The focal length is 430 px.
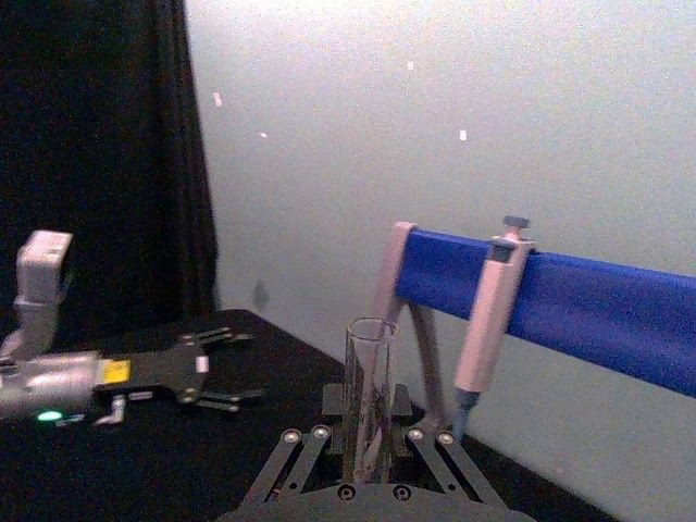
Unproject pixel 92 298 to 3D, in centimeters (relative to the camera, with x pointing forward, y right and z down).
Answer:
(91.2, -54.2, 8.0)

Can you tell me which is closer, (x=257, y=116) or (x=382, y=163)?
(x=382, y=163)

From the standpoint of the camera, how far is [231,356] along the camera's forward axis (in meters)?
0.739

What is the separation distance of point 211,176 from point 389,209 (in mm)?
558

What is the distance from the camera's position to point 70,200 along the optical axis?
33.60 inches

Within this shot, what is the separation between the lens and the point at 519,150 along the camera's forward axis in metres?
0.431

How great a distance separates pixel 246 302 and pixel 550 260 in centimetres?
75.5

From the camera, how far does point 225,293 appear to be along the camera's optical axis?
3.396 ft

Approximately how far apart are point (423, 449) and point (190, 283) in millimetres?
969

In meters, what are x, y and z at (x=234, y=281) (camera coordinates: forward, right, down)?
(0.993, -0.257, 0.046)

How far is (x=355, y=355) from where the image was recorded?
0.134 m

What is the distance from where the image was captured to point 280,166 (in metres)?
0.769

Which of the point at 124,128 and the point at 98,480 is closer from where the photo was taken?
the point at 98,480

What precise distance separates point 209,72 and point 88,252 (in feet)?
1.503

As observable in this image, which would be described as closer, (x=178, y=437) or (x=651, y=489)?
(x=651, y=489)

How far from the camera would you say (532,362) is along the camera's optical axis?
459 mm

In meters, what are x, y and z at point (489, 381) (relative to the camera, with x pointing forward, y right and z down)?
(0.329, 0.111, 0.092)

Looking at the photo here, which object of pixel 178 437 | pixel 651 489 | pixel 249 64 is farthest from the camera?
pixel 249 64

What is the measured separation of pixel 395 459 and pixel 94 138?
95.3 centimetres

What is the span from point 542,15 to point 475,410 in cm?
43.2

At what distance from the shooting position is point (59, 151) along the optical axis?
2.717 ft

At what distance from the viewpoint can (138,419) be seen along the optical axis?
0.557 m

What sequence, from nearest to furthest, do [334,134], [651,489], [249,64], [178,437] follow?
[651,489] < [178,437] < [334,134] < [249,64]
